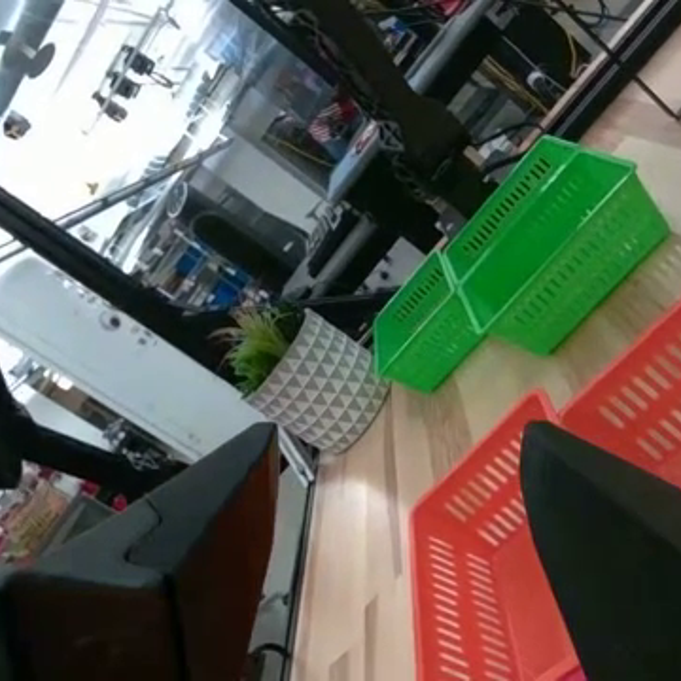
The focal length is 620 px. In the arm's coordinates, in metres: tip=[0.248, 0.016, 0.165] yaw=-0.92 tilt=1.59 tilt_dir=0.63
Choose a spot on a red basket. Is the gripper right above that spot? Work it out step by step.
Red basket: at (492, 636)
Spot straight below the gripper: right of the picture
Gap right in the picture ≈ -0.117 m
Gap up in the picture ≈ 0.160 m
Picture right, in the arm's axes = (cos(yaw), sin(yaw)) = (cos(-0.92), sin(-0.92)) = (0.606, -0.796)
Picture up, in the arm's axes = (-sin(yaw), cos(yaw)) = (0.796, 0.606)
Move = gap right × picture right + gap up × picture up = -0.117 × (0.606, -0.796) + 0.160 × (0.796, 0.606) = (0.056, 0.190) m
Target = tip + move = (0.248, 0.016) + (0.056, 0.190) = (0.304, 0.206) m
Distance to move = √(0.056² + 0.190²) = 0.198 m
Lined up (within 0.02 m)? 0.198 ≥ 0.02, so no
